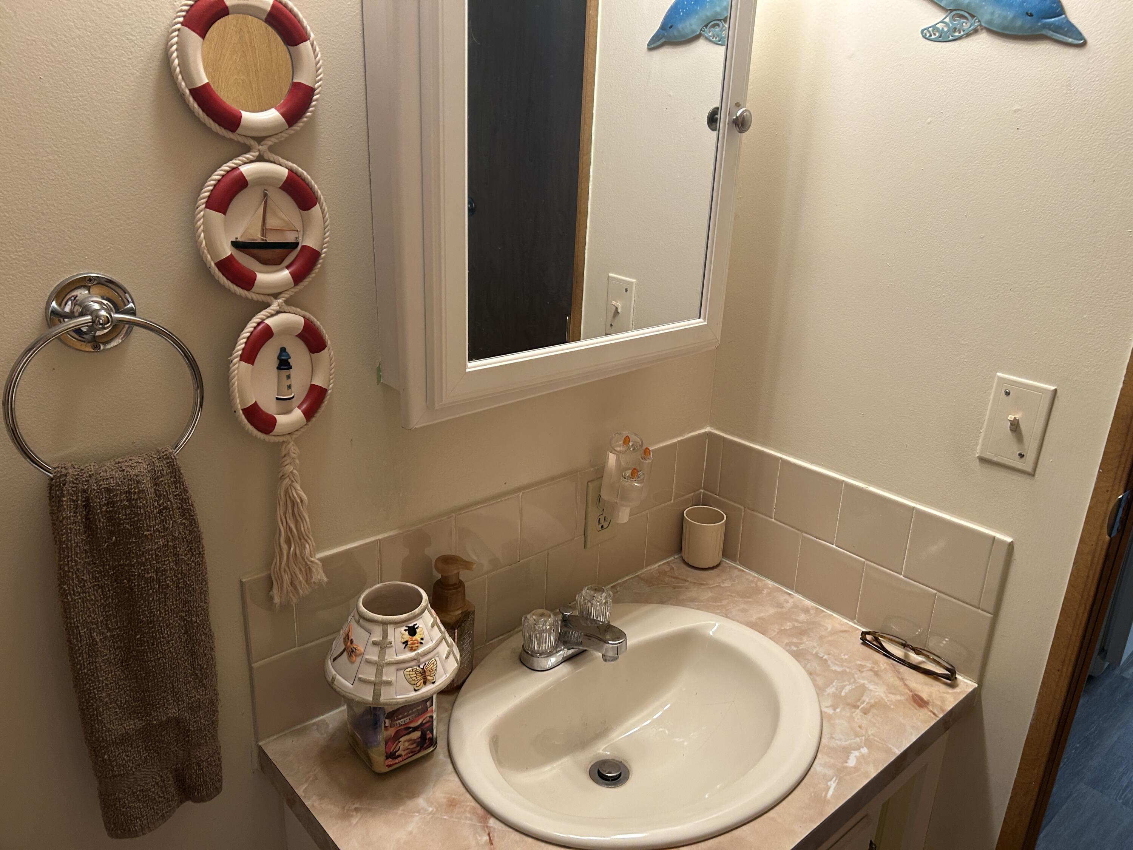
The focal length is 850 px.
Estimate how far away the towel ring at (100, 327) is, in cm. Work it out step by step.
Opposite edges: (53, 289), (53, 472)
True size ~ 16.0 cm
Size in pixels = 472 - 289 = 183 px
Distance = focal length * true size / size in pixels = 850 * 16.0 / 183 = 74.3 cm
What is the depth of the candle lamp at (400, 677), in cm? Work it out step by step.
Opposite edges: (384, 581), (384, 772)
True size ~ 21.7 cm
Size in pixels = 772 - 581 = 191 px
Distance = focal length * true size / size in pixels = 850 * 21.7 / 191 = 96.6 cm
